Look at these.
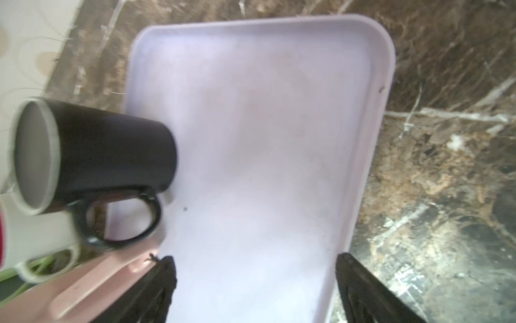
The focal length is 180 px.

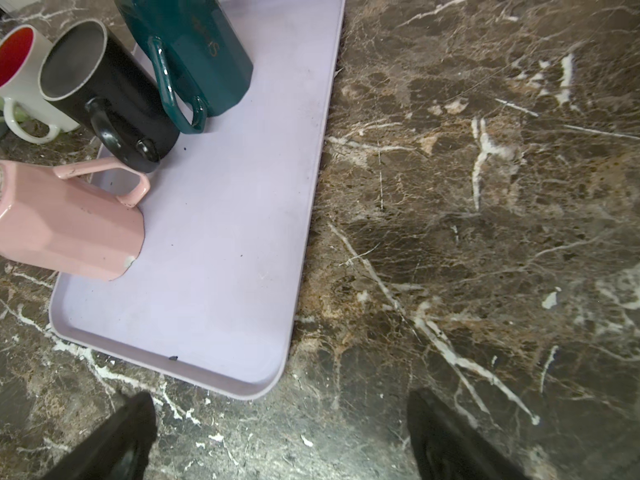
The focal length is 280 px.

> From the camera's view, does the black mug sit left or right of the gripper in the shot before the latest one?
left
